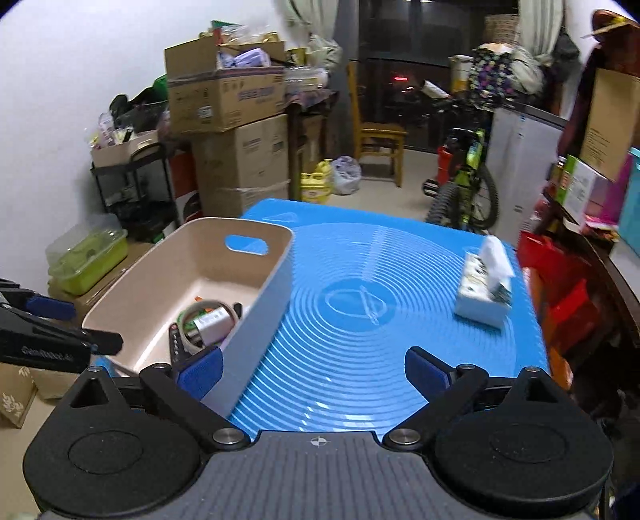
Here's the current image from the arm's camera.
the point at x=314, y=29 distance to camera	148 cm.
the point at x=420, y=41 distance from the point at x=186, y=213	289 cm.
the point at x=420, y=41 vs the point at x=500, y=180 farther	The point at x=420, y=41.
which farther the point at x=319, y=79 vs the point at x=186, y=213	The point at x=319, y=79.
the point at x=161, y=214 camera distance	113 cm.
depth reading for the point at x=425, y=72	243 cm.
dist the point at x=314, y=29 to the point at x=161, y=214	159 cm.
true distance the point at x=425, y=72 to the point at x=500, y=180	188 cm.
